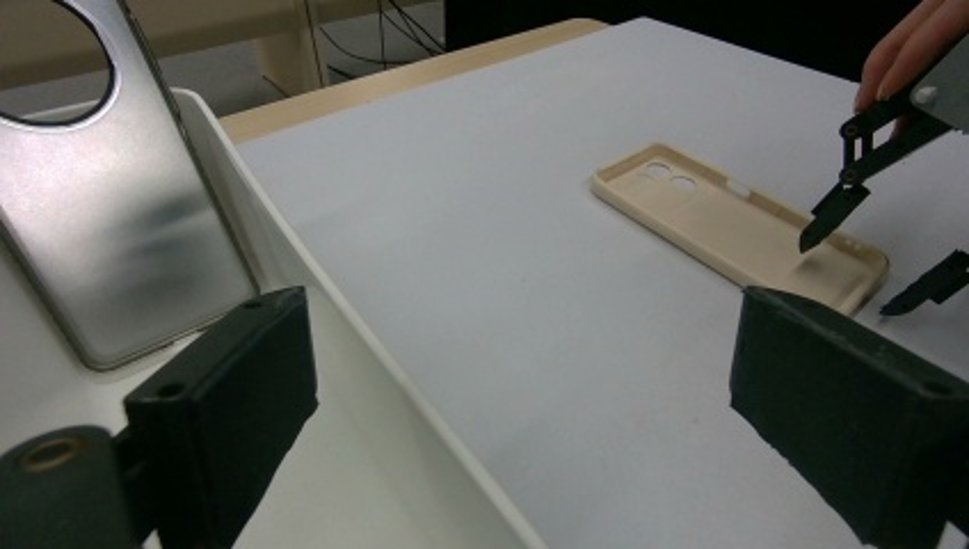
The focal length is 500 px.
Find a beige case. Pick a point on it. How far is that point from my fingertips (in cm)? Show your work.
Where the fingertips would meet: pixel (526, 307), depth ≈ 11.4 cm
Beige case: pixel (732, 227), depth ≈ 32.1 cm
Ahead = object depth − fingertip depth = 32.1 − 11.4 = 20.7 cm
Right of the fingertips ≈ 15.2 cm
Down from the fingertips ≈ -3.8 cm
Total distance = √(ahead² + right² + down²) = √(20.7² + 15.2² + (-3.8)²) = 26.0 cm
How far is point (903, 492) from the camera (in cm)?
6.4
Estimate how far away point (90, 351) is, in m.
0.224
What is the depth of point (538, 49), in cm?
58.8
